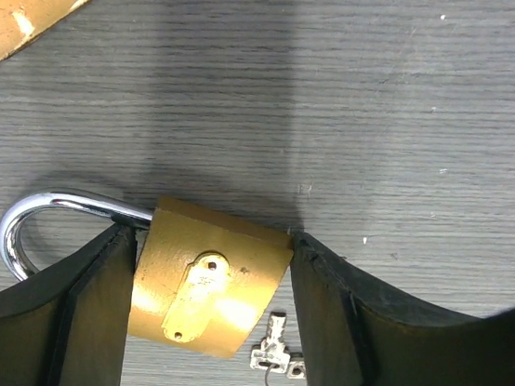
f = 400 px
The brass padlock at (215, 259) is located 1.8 cm from the end effector's fingertips.
